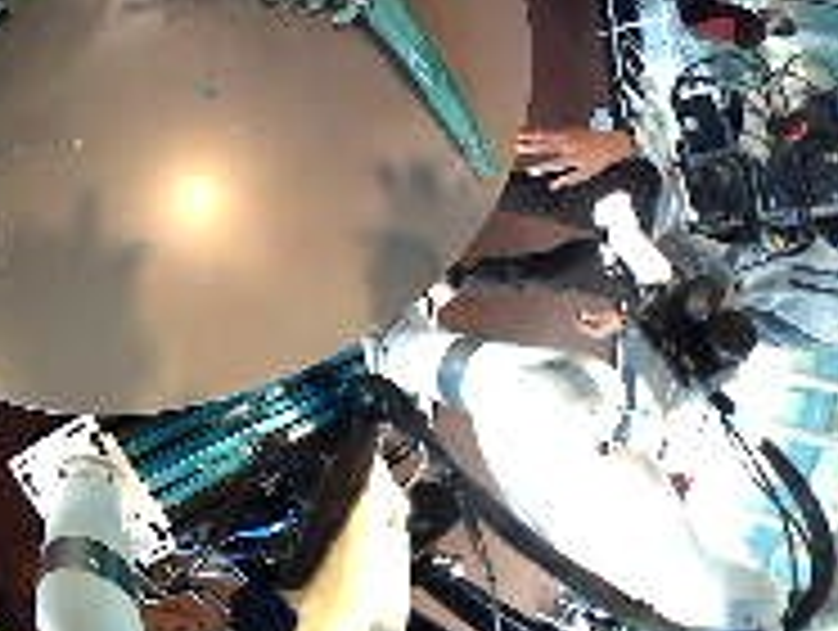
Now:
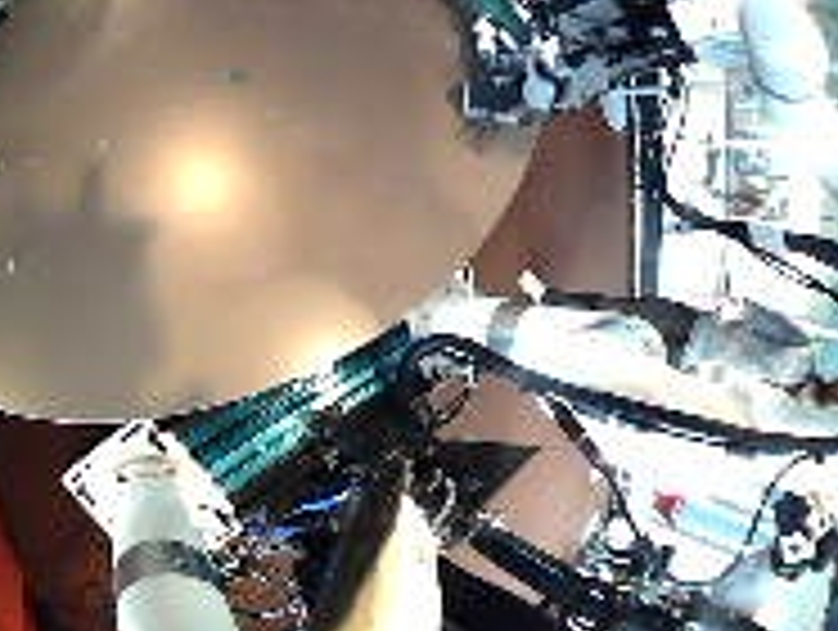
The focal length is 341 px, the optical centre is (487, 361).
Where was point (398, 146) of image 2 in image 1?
[365, 173]
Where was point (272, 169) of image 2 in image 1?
[236, 182]
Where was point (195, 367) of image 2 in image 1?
[139, 368]
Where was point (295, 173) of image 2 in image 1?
[257, 189]
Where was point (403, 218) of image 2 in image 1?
[363, 244]
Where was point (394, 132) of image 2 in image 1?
[362, 159]
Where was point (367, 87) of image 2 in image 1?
[339, 113]
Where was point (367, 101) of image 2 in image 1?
[338, 126]
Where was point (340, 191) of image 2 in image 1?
[300, 211]
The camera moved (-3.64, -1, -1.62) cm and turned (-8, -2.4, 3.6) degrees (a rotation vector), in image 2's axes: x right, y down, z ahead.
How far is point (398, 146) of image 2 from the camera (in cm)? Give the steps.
Match in image 1: (365, 173)
Lens distortion: too large to triangulate
Depth by eye: about 30.8 cm
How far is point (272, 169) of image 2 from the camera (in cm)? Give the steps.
Match in image 1: (236, 182)
Lens distortion: too large to triangulate
Depth by eye: about 22.8 cm
